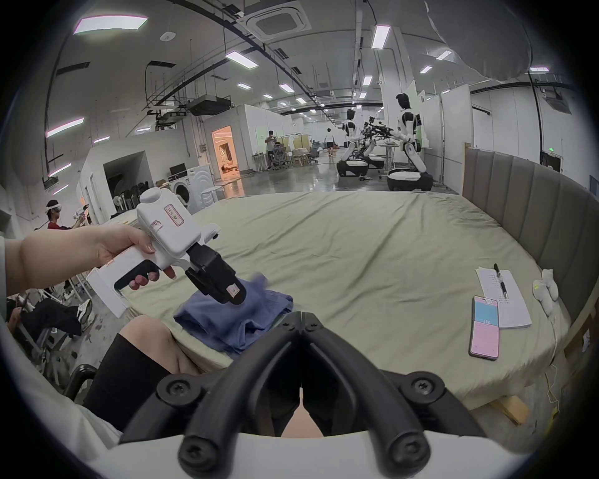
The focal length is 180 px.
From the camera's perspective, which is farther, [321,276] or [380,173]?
[380,173]

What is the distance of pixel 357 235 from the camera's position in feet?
2.006

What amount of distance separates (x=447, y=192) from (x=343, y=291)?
3.278 m

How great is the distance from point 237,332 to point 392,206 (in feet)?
2.823

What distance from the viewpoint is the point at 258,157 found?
693.7 centimetres

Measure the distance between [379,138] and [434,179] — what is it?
210.2 cm

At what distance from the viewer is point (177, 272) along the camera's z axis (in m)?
0.542

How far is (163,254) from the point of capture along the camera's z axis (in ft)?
0.711

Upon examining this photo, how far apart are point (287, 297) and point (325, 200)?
73.6cm

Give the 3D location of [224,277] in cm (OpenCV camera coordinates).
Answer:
(-11.9, 6.0, 26.2)

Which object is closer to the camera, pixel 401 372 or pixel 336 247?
pixel 401 372

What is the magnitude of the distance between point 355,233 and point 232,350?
533mm

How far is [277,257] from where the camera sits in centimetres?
55.8

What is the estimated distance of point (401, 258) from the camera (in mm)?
463

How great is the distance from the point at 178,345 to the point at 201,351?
0.281 ft

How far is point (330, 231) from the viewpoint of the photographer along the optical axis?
66.7 cm

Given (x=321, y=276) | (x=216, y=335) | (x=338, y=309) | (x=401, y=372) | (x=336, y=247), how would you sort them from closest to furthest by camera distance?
(x=401, y=372), (x=216, y=335), (x=338, y=309), (x=321, y=276), (x=336, y=247)

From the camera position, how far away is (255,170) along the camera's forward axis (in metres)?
7.217

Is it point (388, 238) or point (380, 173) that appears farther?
point (380, 173)

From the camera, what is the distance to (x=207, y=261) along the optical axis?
0.242 metres

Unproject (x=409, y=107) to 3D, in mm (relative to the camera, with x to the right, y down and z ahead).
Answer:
(1584, -1898, 1749)

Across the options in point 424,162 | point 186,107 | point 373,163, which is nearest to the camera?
point 424,162

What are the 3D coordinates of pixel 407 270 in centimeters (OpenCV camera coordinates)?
(29.0, 8.2, 41.8)
